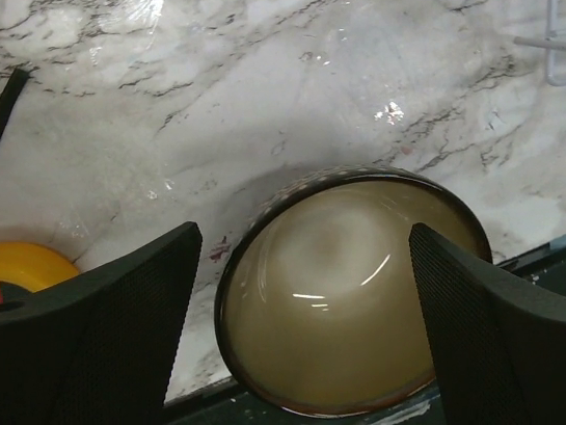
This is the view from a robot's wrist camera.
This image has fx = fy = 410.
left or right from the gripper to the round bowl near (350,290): right
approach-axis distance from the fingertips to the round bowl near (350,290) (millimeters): 13
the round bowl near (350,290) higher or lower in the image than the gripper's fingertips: lower
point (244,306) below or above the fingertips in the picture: below
